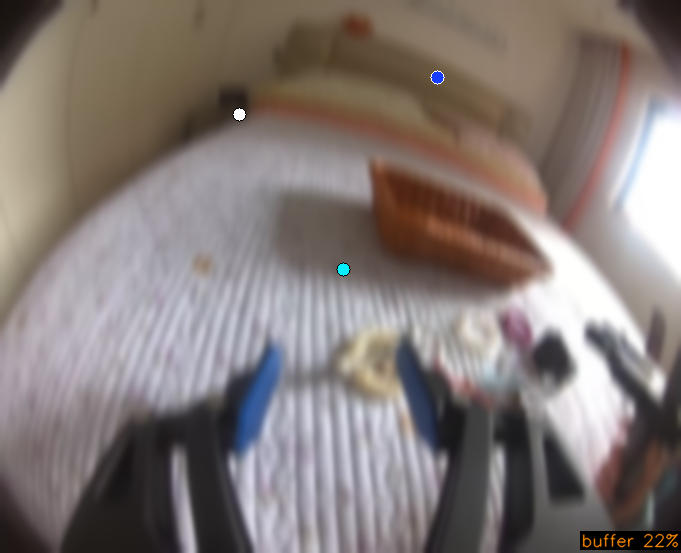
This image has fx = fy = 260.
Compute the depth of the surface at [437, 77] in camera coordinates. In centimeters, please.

127.2

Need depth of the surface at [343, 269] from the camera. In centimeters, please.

26.1

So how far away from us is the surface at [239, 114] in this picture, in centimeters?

126.8

